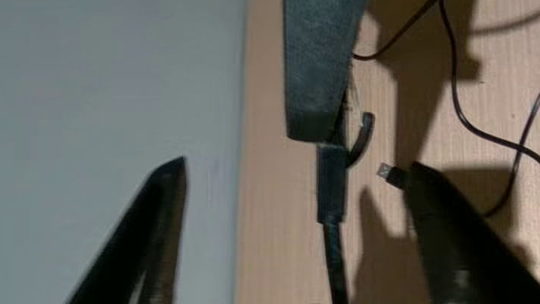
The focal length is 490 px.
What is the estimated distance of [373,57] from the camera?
1.593ft

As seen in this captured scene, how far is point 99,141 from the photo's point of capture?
0.447m

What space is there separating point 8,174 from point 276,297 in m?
0.286

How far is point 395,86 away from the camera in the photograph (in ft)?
1.524

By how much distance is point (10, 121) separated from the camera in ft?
1.264

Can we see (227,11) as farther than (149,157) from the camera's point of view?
Yes

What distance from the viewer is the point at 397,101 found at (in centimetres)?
46.0

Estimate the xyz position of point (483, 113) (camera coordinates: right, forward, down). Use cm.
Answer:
(17.2, 40.5, -3.0)

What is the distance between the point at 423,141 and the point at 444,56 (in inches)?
2.94

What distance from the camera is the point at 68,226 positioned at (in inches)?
16.01

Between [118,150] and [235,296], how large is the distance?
0.704 ft

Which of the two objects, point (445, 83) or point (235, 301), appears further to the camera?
point (235, 301)

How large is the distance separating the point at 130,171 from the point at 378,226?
0.778 ft

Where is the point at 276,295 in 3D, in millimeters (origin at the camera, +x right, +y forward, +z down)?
(7, 513, 153)

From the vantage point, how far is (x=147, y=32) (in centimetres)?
51.5

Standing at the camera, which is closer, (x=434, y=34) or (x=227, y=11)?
(x=434, y=34)

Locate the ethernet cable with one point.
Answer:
[336, 257]

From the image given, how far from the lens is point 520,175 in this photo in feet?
1.233
